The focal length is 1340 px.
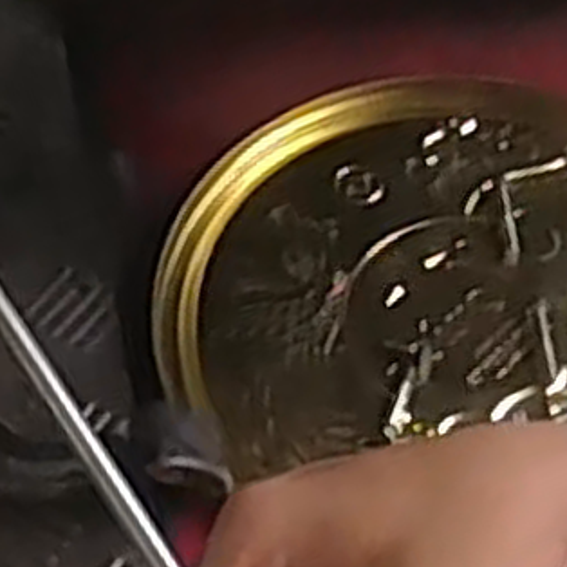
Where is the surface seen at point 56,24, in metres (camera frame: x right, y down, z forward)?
(-0.108, -0.123, 0.666)

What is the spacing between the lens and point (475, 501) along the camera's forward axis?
32.1cm

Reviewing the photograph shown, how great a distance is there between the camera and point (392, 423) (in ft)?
1.705

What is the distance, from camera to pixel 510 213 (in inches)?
22.96

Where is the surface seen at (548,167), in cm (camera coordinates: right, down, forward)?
(11.8, -5.1, 59.9)

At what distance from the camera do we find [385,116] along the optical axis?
619 mm

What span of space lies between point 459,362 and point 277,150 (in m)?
0.134

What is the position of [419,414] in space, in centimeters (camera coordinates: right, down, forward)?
(5.4, 5.1, 52.4)

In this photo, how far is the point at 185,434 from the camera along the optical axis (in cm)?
48.0

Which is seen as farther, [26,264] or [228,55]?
[228,55]

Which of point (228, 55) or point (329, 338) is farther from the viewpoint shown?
point (228, 55)

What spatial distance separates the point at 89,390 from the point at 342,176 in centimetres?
14.9

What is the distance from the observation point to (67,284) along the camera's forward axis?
1.849 feet

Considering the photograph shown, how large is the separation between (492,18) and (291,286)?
0.632 feet

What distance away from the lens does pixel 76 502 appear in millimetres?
491

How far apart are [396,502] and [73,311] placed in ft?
0.868

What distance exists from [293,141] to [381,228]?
0.060m

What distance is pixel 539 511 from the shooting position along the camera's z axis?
32.4cm

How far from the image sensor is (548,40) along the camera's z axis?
66.2cm

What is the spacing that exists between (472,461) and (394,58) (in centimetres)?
36.3
